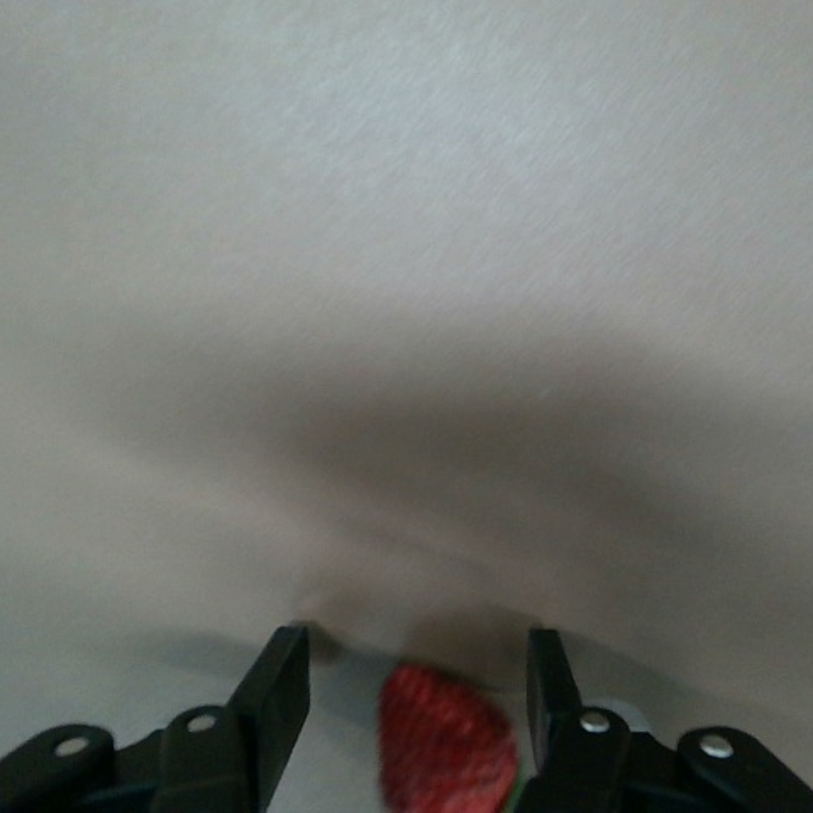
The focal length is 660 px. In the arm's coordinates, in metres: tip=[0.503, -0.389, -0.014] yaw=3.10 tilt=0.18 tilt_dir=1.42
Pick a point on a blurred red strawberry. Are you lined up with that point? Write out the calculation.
Blurred red strawberry: pixel (444, 747)
Spot straight below the gripper: (416, 662)
Error right in the picture ≈ 0.008 m
Error up in the picture ≈ -0.005 m
Picture right, in the arm's axes = (cos(yaw), sin(yaw)) = (cos(3.10), sin(3.10)) = (-0.999, 0.042)
Picture up, in the arm's axes = (-sin(yaw), cos(yaw)) = (-0.042, -0.999)
Move = error right × picture right + error up × picture up = 0.008 × (-0.999, 0.042) + (-0.005) × (-0.042, -0.999) = (-0.008, 0.005) m
Goal = tip + move = (0.503, -0.389) + (-0.008, 0.005) = (0.495, -0.384) m
Length of the move = √((-0.008)² + 0.005²) = 0.009 m
Lined up (within 0.02 m)? 0.009 < 0.02, so yes
